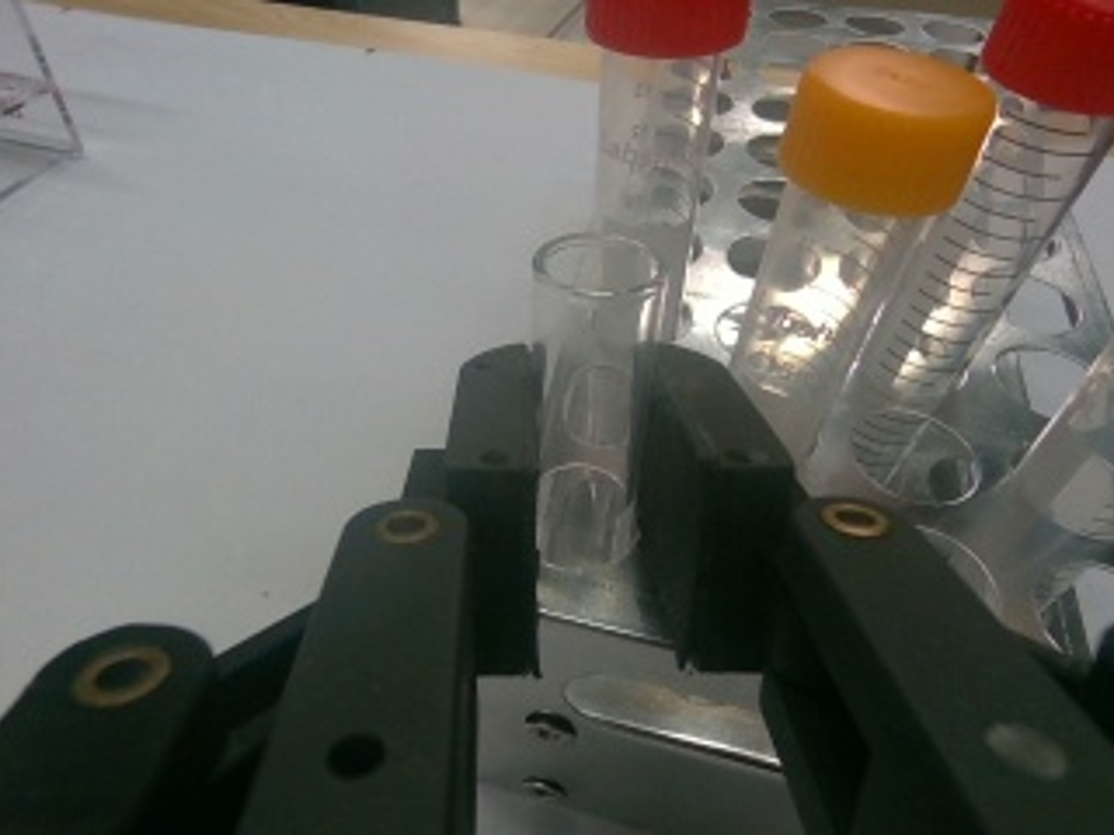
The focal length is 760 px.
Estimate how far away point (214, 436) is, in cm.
21.6
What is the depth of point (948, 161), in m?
0.08
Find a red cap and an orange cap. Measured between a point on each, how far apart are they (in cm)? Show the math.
Red cap: pixel (1094, 57), depth ~ 8.2 cm
Orange cap: pixel (892, 113), depth ~ 7.7 cm
Gap across the image ~ 2.6 cm
Depth gap = 8.2 - 7.7 = 0.5 cm
Straight-line distance = sqrt(gap across the image**2 + depth gap**2) = sqrt(2.6**2 + 0.5**2) = 2.6 cm
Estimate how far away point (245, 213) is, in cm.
29.5
